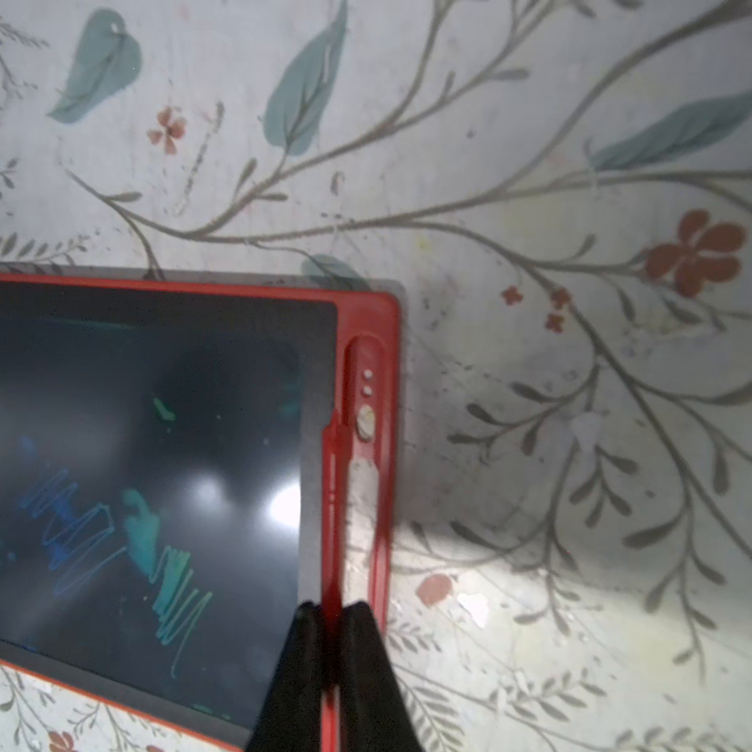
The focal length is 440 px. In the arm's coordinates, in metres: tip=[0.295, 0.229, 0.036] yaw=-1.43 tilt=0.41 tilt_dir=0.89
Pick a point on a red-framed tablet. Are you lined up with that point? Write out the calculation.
Red-framed tablet: pixel (102, 442)
Spot straight below the gripper: (368, 564)
Error right in the image ≈ -0.083 m
Error up in the image ≈ 0.025 m
Image right, in the arm's axes = (cos(yaw), sin(yaw)) = (cos(-1.43), sin(-1.43)) = (0.140, -0.990)
Image up, in the arm's axes = (-sin(yaw), cos(yaw)) = (0.990, 0.140)
Move = error right × image right + error up × image up = -0.083 × (0.140, -0.990) + 0.025 × (0.990, 0.140) = (0.013, 0.086) m
Goal = tip + move = (0.295, 0.229) + (0.013, 0.086) = (0.308, 0.315) m
Distance to move = √(0.013² + 0.086²) = 0.087 m
Lined up (within 0.02 m)? 0.087 ≥ 0.02, so no
